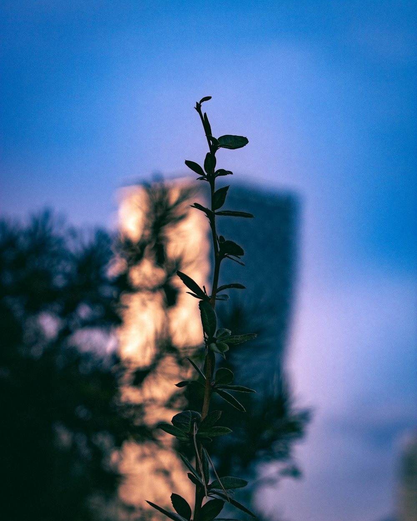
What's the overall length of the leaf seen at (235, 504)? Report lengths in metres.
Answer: 0.033 metres
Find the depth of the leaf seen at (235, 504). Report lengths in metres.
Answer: 0.494 metres
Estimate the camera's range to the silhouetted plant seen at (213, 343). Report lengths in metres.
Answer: 0.513 metres
